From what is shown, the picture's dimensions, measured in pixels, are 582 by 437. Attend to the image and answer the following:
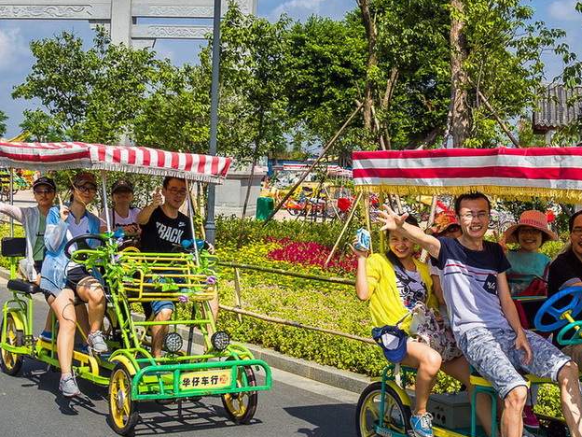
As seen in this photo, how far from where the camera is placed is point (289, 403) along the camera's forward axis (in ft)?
28.3

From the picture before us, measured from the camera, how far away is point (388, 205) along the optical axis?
6.26m

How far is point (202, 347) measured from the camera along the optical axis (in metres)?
10.6

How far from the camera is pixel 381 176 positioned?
662cm

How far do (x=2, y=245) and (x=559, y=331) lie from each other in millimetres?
5783

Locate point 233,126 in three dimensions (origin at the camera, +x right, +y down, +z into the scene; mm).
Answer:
(-1192, -1940, 21399)

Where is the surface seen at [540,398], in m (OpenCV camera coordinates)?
(1.96, 1.41, 7.71)

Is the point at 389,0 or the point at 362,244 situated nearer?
the point at 362,244

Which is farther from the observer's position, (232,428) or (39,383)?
(39,383)

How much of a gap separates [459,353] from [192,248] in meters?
3.18

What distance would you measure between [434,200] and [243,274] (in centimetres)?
747

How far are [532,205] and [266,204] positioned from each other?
75.9 feet

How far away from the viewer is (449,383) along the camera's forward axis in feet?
27.4

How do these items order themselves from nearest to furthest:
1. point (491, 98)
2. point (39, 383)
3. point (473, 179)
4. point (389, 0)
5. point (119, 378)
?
point (473, 179), point (119, 378), point (39, 383), point (491, 98), point (389, 0)

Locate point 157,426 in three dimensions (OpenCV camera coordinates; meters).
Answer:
(-1.02, 1.59, 7.76)

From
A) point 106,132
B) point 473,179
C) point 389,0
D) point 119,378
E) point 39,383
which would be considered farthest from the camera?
point 106,132

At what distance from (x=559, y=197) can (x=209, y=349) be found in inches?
135

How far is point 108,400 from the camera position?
8.47 m

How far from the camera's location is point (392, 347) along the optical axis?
6.40 meters

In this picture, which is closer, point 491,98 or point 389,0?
point 491,98

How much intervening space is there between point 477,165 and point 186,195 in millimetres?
3756

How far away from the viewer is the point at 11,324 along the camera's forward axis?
9.74m

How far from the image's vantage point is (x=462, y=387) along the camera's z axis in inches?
283
